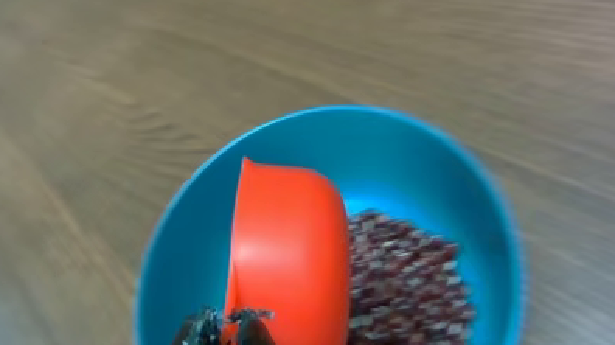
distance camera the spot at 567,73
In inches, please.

13.5

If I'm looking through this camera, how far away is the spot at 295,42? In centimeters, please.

45.3

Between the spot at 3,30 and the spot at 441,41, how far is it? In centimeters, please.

66.1

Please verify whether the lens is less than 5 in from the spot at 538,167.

No

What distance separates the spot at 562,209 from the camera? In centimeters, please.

29.9

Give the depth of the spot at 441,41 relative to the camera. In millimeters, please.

394

